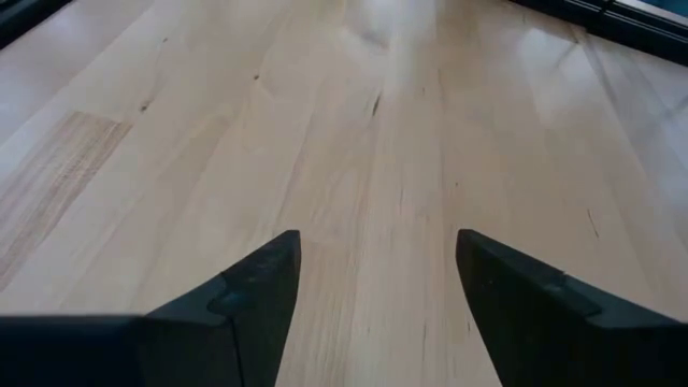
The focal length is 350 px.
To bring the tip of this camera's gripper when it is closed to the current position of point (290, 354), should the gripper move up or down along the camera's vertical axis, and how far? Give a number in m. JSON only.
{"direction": "down", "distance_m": 0.049}

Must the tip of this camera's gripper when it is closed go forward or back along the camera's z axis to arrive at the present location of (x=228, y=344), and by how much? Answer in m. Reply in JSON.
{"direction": "back", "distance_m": 0.050}

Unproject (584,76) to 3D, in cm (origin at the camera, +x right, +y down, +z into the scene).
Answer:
(26.0, -12.5, 37.5)

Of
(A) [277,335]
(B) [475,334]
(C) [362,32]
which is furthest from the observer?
(C) [362,32]

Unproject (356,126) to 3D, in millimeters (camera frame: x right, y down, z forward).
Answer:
(9, -46, 241)

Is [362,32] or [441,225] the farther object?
[362,32]

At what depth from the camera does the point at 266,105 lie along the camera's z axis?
0.23m

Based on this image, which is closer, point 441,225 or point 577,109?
point 441,225

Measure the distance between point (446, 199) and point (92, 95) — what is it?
0.721ft

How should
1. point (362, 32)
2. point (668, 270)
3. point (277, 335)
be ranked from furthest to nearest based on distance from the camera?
point (362, 32) → point (668, 270) → point (277, 335)

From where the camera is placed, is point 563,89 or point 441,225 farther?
point 563,89

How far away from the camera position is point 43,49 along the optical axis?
0.697ft

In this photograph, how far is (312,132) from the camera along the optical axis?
0.23 meters

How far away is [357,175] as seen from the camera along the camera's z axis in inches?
8.44

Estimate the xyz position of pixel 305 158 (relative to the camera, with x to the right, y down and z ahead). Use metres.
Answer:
(-0.023, -0.021, 0.213)

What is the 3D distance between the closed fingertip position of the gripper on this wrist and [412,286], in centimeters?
8.0

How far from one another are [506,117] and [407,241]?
16.6 centimetres

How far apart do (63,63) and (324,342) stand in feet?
0.73

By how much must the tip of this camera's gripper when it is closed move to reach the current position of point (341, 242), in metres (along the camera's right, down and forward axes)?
(-0.012, 0.007, 0.075)

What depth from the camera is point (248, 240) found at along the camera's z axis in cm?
17.2

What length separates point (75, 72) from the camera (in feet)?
0.68

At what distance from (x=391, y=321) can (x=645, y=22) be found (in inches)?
22.21

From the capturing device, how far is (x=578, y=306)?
61 mm

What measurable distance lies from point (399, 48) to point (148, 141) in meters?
0.22

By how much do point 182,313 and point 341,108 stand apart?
8.14 inches

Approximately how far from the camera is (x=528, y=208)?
9.20 inches

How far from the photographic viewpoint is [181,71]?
0.23 m
